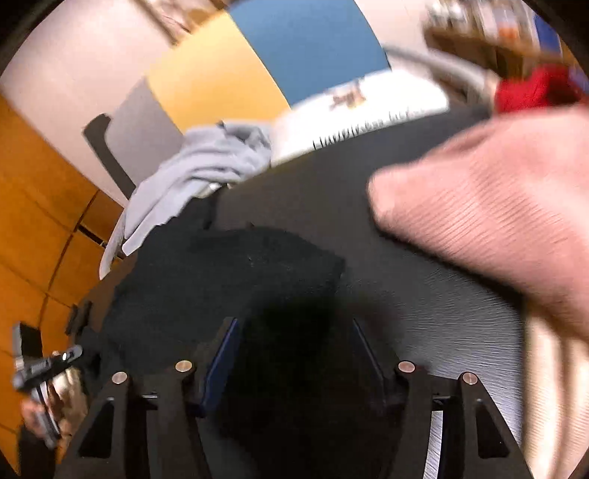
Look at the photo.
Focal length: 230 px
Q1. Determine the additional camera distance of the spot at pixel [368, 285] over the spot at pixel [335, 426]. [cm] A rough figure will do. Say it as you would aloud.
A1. five centimetres

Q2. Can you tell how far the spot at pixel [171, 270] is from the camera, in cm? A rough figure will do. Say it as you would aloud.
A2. twenty-nine centimetres

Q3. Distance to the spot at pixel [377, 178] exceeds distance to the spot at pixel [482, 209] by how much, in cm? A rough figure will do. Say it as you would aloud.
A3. seven centimetres

